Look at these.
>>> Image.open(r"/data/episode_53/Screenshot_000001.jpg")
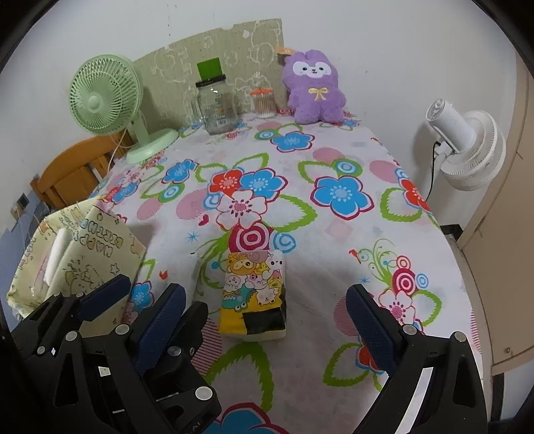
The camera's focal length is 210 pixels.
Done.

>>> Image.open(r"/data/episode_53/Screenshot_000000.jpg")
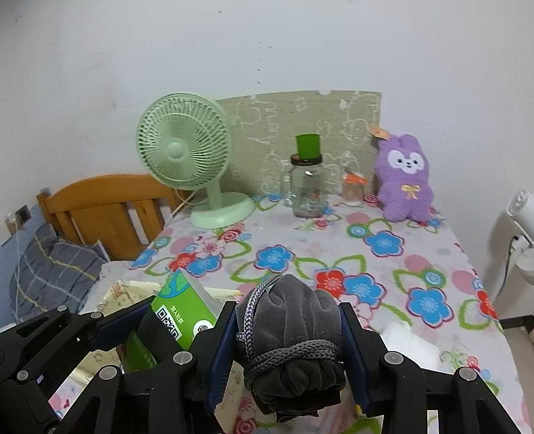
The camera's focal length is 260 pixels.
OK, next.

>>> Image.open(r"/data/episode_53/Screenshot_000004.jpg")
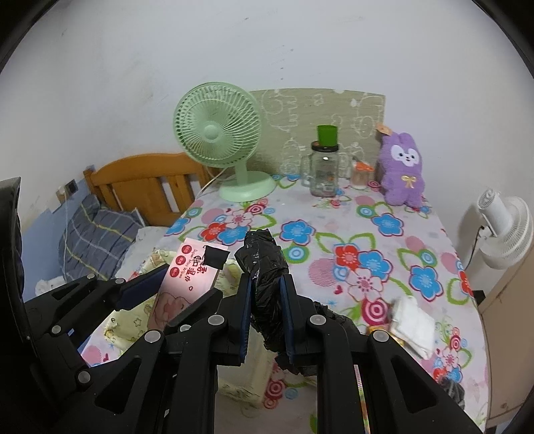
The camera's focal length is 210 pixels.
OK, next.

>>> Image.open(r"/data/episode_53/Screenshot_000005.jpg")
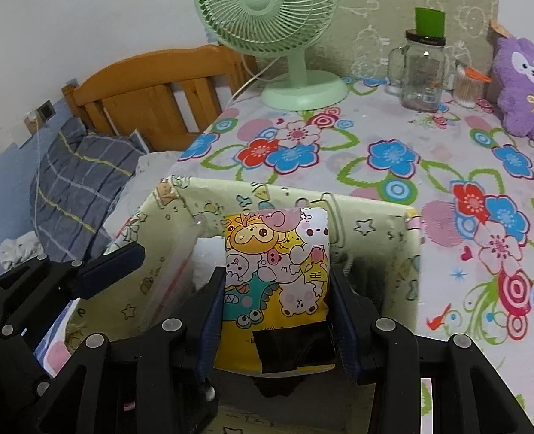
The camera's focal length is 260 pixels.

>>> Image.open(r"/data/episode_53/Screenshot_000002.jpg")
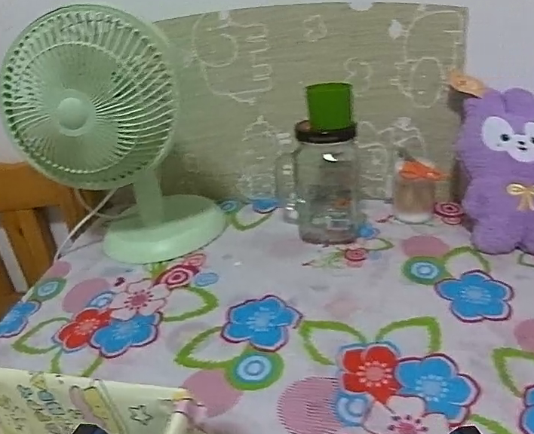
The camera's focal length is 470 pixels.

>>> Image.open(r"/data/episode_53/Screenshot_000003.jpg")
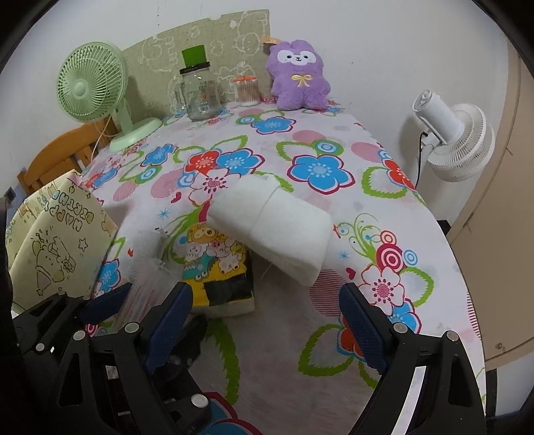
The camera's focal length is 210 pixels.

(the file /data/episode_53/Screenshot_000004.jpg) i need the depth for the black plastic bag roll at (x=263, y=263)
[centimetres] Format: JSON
{"result_cm": 12.2}
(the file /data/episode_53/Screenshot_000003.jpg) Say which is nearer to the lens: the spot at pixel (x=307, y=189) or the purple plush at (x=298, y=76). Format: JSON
{"result": "spot at pixel (x=307, y=189)"}
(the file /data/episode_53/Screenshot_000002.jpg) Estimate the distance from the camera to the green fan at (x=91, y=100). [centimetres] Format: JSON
{"result_cm": 43.3}
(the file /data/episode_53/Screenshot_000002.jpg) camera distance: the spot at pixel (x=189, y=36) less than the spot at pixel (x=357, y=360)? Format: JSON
{"result": false}
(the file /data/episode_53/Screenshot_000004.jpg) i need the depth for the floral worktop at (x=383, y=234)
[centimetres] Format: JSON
{"result_cm": 39.5}
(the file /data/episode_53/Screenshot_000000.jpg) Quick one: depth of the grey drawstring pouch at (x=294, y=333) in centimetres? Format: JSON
{"result_cm": 8.9}
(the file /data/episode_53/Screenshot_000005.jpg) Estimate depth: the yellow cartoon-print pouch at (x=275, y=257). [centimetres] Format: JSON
{"result_cm": 11.2}
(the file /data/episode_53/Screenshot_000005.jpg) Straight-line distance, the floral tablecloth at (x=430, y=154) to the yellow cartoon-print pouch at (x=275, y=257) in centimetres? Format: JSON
{"result_cm": 31.3}
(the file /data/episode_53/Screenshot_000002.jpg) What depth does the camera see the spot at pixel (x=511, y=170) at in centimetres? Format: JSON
{"result_cm": 48.8}
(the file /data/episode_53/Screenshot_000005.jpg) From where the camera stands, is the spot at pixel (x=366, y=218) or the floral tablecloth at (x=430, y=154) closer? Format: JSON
{"result": "spot at pixel (x=366, y=218)"}
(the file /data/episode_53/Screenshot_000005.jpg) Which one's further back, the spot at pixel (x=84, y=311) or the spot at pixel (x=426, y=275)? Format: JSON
{"result": "spot at pixel (x=426, y=275)"}
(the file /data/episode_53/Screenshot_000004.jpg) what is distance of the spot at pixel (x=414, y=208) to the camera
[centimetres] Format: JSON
{"result_cm": 45.4}
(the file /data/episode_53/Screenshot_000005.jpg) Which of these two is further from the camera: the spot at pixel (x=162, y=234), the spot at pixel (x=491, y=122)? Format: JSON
{"result": "spot at pixel (x=491, y=122)"}
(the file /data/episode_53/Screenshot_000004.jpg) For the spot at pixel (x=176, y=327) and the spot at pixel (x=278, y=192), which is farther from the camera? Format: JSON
{"result": "spot at pixel (x=278, y=192)"}
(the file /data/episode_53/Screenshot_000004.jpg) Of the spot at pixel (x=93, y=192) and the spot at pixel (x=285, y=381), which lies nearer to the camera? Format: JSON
{"result": "spot at pixel (x=285, y=381)"}
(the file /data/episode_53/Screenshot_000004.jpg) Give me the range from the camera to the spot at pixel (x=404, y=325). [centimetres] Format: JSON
{"result_cm": 19.3}
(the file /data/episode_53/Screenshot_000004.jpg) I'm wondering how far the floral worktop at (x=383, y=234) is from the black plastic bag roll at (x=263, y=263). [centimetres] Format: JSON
{"result_cm": 37.5}
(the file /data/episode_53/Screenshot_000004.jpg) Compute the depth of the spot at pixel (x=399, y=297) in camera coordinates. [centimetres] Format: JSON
{"result_cm": 23.6}
